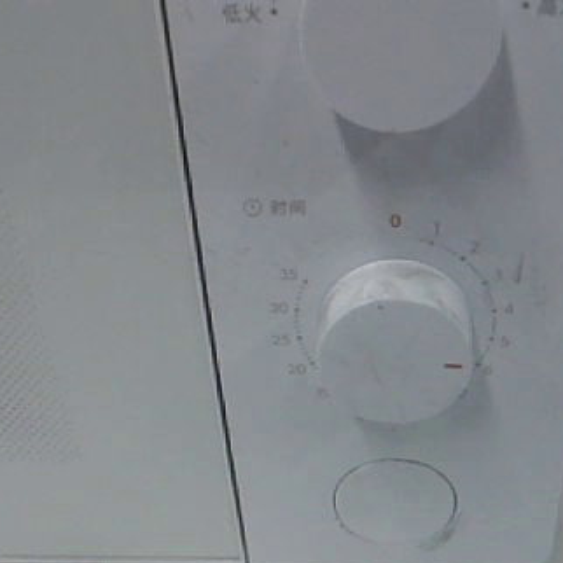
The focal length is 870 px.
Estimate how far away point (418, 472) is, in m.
0.244
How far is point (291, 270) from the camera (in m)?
0.208
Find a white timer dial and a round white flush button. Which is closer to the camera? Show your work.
White timer dial: at (389, 341), depth ≈ 19.8 cm
Round white flush button: at (392, 500), depth ≈ 25.1 cm
Depths: 19.8 < 25.1
Answer: white timer dial
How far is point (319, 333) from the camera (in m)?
0.202
